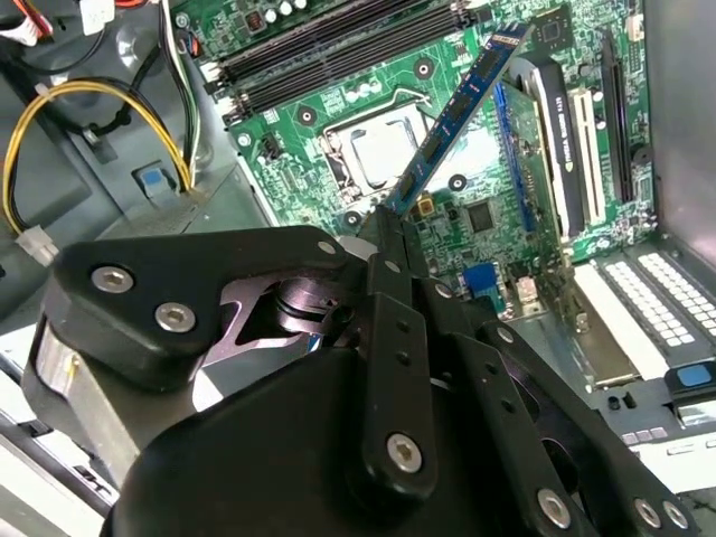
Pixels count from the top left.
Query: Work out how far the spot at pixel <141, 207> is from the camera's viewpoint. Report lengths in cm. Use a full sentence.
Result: In this image, the depth of the spot at pixel <141, 207> is roughly 30.2 centimeters.
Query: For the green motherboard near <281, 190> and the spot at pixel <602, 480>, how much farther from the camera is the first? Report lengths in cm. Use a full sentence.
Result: Subtracting the depth of the spot at pixel <602, 480> from that of the green motherboard near <281, 190> gives 21.6 centimeters.
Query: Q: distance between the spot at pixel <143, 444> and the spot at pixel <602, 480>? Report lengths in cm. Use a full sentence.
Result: Going straight from the spot at pixel <143, 444> to the spot at pixel <602, 480> covers 8.2 centimeters.
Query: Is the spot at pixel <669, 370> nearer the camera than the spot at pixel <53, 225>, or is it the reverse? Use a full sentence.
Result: Of the spot at pixel <669, 370> and the spot at pixel <53, 225>, the camera is closer to the spot at pixel <669, 370>.
